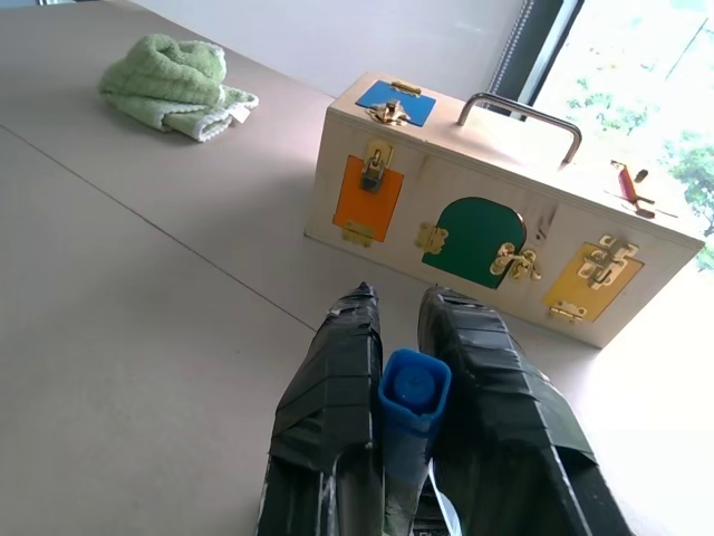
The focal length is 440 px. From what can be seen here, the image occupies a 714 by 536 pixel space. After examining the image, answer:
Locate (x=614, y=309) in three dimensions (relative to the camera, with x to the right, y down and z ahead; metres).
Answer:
(0.207, 0.033, 0.347)

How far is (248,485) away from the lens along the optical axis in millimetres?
246

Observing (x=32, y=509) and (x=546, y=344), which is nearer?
(x=32, y=509)

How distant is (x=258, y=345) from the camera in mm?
314

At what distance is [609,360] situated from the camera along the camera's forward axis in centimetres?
37.1

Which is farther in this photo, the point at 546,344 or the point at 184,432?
the point at 546,344

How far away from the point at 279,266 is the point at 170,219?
107mm

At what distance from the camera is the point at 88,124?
0.46 m

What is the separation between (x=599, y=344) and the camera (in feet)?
1.23

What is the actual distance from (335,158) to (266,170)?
0.15 meters

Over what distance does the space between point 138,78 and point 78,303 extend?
0.27m

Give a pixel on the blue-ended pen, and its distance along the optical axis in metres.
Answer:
[413, 394], 0.067 metres

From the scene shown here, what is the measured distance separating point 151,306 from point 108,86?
293 mm

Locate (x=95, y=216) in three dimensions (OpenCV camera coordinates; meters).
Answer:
(-0.217, -0.044, 0.368)

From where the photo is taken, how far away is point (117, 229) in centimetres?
36.2

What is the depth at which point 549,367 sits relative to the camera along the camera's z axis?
0.35 meters

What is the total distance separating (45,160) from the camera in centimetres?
40.3

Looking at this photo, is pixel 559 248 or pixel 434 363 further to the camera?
pixel 559 248
